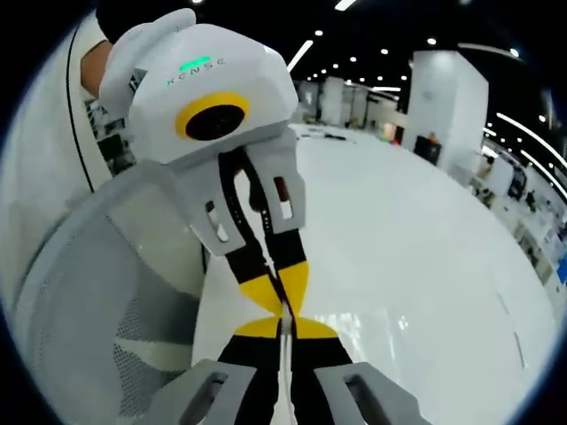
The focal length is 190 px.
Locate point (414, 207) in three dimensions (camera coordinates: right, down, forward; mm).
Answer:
(357, -51, 425)

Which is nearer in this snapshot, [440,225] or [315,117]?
[440,225]

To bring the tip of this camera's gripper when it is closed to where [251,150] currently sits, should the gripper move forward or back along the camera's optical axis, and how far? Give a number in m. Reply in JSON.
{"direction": "back", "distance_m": 0.024}

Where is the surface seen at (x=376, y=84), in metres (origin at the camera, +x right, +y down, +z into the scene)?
(2.369, -3.626, 3.328)

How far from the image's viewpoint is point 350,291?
0.749 feet

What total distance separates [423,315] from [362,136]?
1.439 metres

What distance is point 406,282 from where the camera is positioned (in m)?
0.237

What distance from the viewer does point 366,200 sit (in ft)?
1.396

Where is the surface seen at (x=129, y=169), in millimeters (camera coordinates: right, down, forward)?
(-217, -80, 189)

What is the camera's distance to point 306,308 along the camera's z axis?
209mm

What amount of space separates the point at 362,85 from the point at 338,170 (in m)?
4.885

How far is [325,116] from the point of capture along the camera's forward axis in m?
4.313

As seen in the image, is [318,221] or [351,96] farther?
[351,96]

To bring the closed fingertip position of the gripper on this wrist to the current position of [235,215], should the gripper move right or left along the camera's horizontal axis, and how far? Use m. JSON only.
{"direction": "left", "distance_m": 0.044}

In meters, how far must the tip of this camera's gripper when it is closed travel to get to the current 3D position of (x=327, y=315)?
0.098

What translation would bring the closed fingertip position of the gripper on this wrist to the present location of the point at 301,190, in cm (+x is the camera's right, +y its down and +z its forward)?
(0.0, -7.9, -0.3)

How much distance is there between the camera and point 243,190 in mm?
423

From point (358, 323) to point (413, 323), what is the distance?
8.5 cm

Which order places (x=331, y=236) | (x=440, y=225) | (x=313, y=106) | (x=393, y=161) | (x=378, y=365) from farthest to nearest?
(x=313, y=106) → (x=393, y=161) → (x=440, y=225) → (x=331, y=236) → (x=378, y=365)

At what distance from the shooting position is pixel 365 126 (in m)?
4.045

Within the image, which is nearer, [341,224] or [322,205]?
[341,224]

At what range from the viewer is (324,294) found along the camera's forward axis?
0.225 m

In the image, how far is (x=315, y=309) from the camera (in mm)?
208

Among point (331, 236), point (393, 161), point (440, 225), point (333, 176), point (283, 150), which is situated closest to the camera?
point (283, 150)

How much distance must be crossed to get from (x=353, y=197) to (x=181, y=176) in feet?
1.326

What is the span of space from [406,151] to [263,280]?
1473mm
